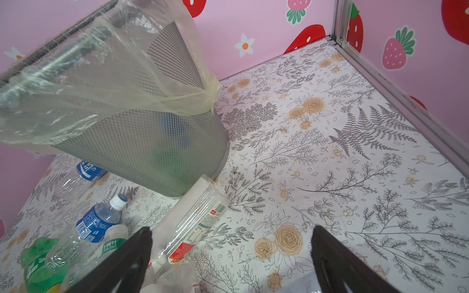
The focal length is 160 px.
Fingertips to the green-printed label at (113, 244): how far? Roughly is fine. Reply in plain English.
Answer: 34 cm.
